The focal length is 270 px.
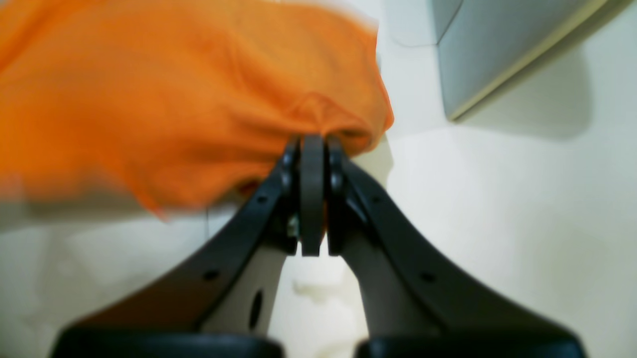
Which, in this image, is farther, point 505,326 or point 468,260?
point 468,260

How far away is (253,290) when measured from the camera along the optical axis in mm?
67

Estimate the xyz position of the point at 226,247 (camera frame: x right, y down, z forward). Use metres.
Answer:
(-0.022, 0.016, 0.065)

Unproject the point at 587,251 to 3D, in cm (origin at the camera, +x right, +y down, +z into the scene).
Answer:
(30.0, 8.0, 30.0)

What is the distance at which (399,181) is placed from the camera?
1.077 ft

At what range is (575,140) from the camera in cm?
31.6

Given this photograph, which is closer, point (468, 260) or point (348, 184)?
point (348, 184)

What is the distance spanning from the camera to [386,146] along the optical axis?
1.081 feet

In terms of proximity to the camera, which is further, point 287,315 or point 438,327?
point 287,315

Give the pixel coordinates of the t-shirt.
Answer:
[174, 99]

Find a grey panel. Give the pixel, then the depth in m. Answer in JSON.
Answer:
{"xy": [497, 49], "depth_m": 0.218}

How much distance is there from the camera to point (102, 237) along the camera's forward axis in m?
0.31

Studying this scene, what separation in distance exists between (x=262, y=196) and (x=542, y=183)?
359 millimetres

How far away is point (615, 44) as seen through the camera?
1.046ft

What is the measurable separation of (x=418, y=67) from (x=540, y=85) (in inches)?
5.66

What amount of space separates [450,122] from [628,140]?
205 mm

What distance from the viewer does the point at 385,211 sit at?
7.9cm

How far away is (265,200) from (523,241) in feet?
1.11

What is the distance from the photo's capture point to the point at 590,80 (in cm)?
31.6
